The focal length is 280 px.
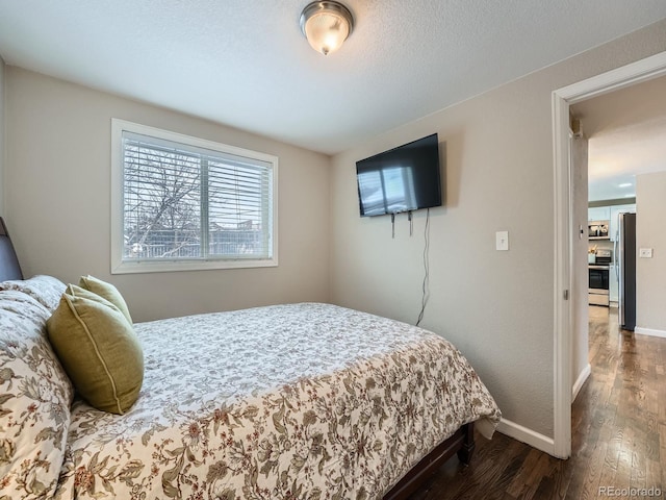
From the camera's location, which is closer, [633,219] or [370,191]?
[370,191]

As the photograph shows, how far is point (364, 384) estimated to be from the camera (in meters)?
1.21

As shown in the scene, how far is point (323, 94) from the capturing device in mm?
2125

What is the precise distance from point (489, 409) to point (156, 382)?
67.2 inches

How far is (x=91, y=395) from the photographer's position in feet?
2.94

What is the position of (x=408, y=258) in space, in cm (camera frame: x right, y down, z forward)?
(70, 8, 262)

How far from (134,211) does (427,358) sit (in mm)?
2386

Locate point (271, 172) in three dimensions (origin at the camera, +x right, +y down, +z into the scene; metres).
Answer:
(-0.66, -0.83, 3.03)

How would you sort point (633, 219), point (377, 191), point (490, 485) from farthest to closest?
1. point (633, 219)
2. point (377, 191)
3. point (490, 485)

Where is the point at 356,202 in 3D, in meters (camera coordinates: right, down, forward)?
(0.26, -0.53, 3.17)

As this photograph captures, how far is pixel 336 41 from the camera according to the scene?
56.8 inches

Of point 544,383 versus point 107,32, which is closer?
point 107,32

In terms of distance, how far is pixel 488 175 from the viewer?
2.06 meters

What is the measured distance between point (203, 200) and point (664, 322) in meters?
6.02

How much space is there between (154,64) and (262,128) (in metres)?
1.06

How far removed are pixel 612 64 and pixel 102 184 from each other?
3339mm

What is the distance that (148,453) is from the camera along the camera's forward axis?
77cm

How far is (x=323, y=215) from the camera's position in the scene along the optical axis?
3453 mm

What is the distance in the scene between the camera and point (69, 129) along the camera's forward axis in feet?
6.54

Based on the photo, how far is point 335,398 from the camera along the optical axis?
111 centimetres

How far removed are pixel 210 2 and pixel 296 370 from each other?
1.73 metres

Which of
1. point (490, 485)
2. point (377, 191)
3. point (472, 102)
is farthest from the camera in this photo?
point (377, 191)

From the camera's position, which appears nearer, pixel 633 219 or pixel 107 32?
pixel 107 32
